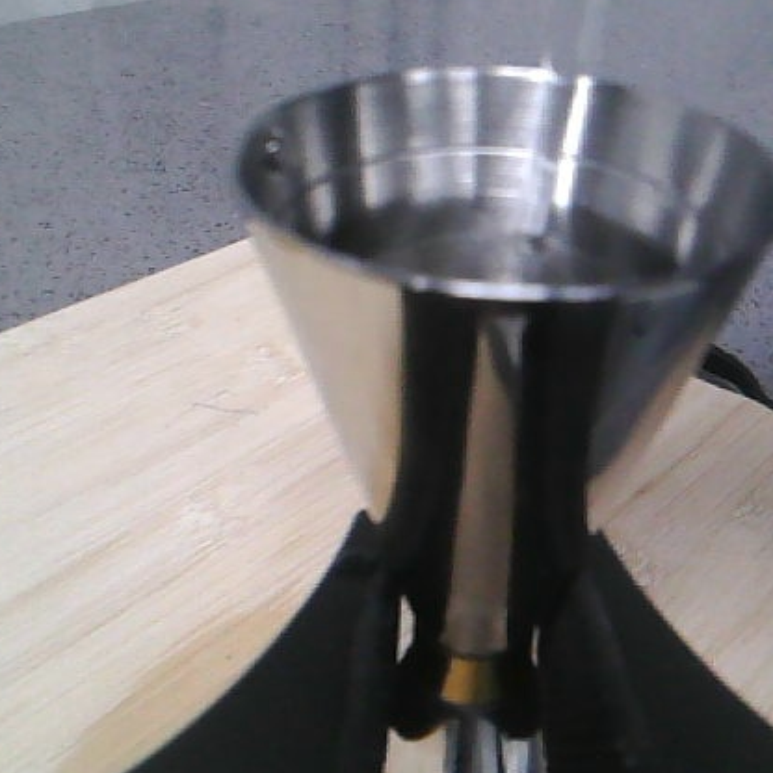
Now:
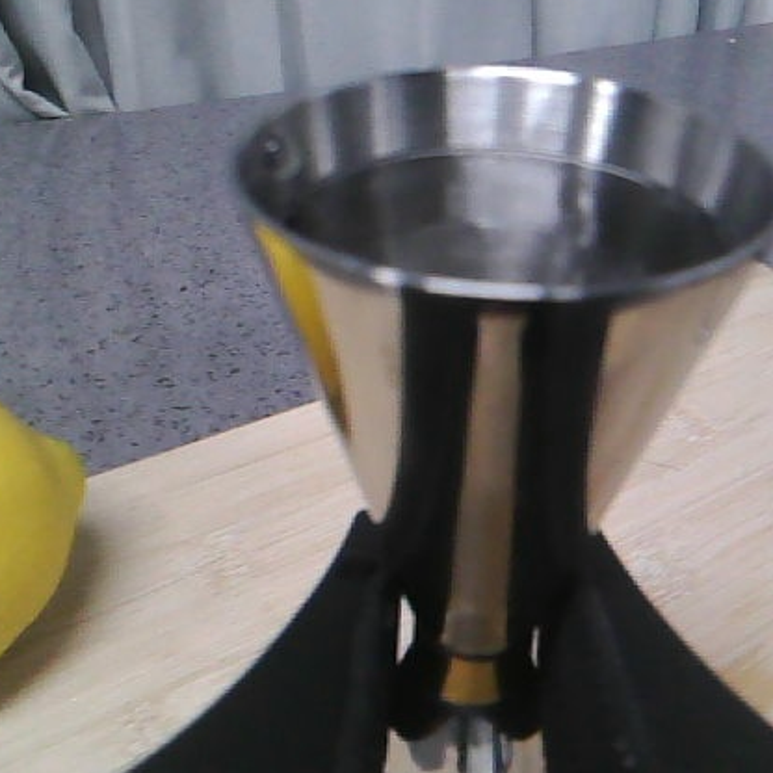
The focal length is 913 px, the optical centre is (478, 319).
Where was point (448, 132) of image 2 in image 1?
moved
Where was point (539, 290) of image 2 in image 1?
moved
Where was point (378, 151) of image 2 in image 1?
moved
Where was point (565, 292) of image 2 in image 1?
moved
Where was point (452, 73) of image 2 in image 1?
moved
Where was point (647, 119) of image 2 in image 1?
moved
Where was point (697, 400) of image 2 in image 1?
[299, 338]
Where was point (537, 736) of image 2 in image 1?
on the gripper
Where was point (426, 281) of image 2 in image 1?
moved
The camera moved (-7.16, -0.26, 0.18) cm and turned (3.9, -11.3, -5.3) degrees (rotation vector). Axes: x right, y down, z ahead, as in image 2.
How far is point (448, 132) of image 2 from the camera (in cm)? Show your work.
In image 1: it moved, so can't triangulate
Estimated depth ≈ 10.0 cm
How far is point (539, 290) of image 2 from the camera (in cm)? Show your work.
In image 1: it moved, so can't triangulate
Estimated depth ≈ 6.2 cm
